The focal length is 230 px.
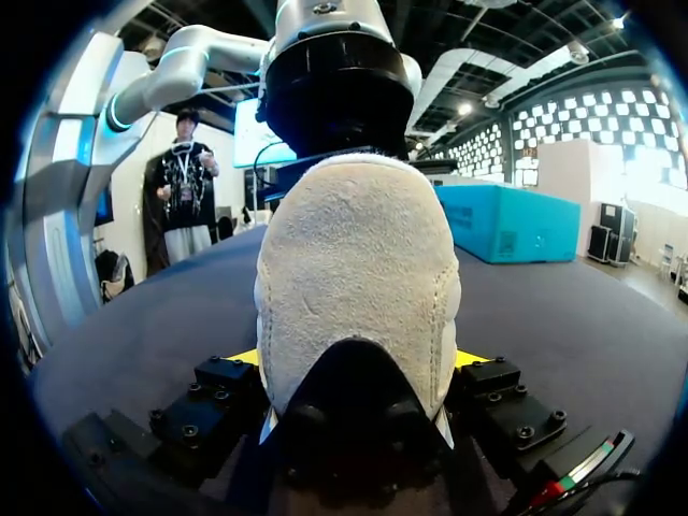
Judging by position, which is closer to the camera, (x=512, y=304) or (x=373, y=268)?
(x=373, y=268)

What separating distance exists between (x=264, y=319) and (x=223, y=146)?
5.107 metres

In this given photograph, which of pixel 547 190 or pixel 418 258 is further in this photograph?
pixel 547 190

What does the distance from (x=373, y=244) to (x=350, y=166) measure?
2.5 centimetres

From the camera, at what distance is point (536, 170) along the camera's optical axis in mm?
3768

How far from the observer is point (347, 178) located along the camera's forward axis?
6.4cm

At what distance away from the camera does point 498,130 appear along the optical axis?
177.31 inches

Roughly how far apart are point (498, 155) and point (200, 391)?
6.736 meters

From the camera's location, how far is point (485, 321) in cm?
19.1

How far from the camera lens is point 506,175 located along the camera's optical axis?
15.336 ft

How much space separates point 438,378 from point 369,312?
0.113 feet

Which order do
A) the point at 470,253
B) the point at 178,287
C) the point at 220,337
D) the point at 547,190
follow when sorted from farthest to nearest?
the point at 547,190, the point at 470,253, the point at 178,287, the point at 220,337

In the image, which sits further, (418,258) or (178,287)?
(178,287)

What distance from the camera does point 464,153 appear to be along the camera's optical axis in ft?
19.061

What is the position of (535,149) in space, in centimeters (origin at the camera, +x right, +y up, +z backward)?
(417.0, 269.9, -360.0)

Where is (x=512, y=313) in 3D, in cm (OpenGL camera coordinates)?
(16.5, -5.3, -19.9)

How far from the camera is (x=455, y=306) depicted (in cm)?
7.2

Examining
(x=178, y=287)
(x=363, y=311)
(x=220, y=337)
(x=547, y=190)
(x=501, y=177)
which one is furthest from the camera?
(x=501, y=177)

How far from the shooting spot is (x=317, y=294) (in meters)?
0.064

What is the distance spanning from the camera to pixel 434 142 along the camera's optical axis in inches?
228.62

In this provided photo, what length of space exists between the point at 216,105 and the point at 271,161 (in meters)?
3.582

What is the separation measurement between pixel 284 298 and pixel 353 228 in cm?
3.0

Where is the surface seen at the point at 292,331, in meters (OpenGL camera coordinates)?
(-0.020, -0.020, -0.064)
